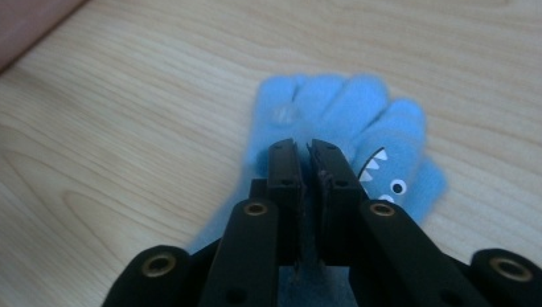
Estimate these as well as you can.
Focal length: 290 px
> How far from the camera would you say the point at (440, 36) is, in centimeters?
16.5
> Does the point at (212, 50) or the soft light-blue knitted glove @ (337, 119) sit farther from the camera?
point at (212, 50)
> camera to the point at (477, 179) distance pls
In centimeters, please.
12.7
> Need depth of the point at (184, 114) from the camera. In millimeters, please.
157
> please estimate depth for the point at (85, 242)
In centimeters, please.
13.1
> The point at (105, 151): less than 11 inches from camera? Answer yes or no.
yes
